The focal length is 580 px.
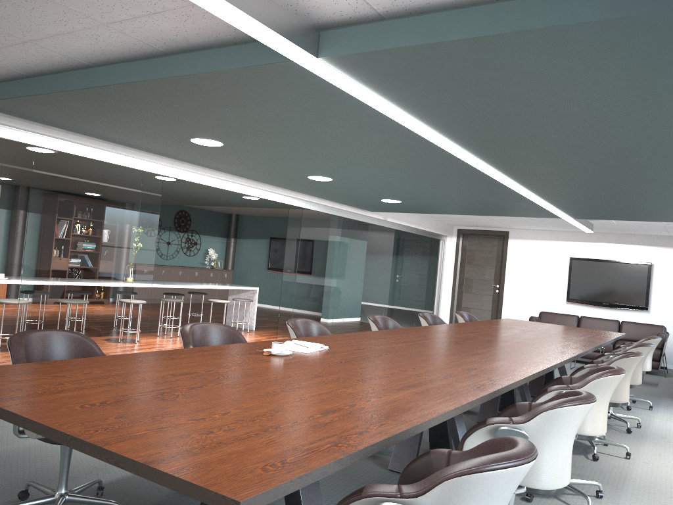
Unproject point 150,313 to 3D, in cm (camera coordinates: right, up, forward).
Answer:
(-332, -110, 1043)

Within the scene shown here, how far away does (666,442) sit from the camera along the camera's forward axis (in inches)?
186

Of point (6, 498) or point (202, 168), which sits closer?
point (6, 498)

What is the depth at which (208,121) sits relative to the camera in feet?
12.5

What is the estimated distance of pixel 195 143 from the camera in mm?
4550

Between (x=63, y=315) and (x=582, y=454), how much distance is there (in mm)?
4160

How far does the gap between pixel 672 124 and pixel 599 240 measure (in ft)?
26.2

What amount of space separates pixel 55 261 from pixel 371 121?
2.92m

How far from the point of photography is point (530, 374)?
3034 millimetres

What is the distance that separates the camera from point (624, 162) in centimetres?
386

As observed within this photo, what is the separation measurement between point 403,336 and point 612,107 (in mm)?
2156

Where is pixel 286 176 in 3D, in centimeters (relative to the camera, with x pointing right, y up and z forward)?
(-51, 78, 596)

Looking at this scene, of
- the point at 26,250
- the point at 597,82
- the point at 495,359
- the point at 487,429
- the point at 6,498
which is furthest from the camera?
the point at 26,250

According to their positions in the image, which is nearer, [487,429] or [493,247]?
[487,429]

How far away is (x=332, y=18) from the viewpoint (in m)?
2.41

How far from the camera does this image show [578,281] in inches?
408

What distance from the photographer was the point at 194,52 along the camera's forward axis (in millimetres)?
2840

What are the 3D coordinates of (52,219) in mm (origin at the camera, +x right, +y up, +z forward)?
(-2274, 260, 4663)

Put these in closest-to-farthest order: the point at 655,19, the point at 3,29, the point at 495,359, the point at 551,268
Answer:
1. the point at 655,19
2. the point at 3,29
3. the point at 495,359
4. the point at 551,268

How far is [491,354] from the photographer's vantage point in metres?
3.69

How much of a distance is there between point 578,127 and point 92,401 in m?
2.70

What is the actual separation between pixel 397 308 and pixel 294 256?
10.5ft

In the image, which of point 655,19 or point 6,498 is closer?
point 655,19
